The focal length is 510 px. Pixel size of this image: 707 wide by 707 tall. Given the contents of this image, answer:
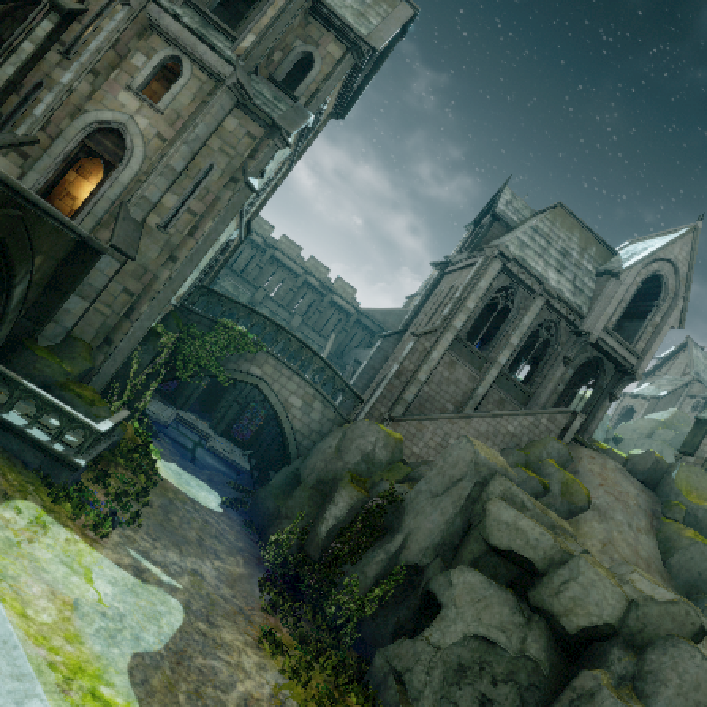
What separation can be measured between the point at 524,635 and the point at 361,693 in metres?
4.69

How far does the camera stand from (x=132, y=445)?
18.3 metres

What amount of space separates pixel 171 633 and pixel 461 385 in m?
19.4

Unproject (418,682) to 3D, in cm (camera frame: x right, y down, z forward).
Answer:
(168, 843, 1305)

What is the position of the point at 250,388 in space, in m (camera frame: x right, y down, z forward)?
(-7.78, 2.65, 38.73)

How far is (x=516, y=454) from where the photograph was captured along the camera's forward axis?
24.5 m

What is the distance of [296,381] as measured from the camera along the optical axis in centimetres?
2270

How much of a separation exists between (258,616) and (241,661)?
10.5 feet

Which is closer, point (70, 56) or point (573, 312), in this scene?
point (70, 56)

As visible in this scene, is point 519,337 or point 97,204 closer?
point 97,204

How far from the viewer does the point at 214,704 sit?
10387 mm

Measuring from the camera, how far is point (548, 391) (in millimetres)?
28641

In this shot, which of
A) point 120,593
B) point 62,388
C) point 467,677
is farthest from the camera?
point 62,388

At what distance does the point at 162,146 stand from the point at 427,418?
638 inches

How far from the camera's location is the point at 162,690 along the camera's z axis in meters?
9.71

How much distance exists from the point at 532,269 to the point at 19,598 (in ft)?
87.5

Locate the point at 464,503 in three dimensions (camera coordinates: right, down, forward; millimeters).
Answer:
(3777, 5088, 17163)

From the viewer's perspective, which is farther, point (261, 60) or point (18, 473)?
point (261, 60)

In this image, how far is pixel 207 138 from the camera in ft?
59.7

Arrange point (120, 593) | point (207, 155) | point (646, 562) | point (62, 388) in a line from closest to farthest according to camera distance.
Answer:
point (120, 593) < point (62, 388) < point (207, 155) < point (646, 562)

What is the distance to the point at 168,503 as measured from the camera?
1779 cm

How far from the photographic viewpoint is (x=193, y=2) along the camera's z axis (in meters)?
18.0

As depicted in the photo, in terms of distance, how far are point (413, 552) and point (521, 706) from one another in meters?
5.14
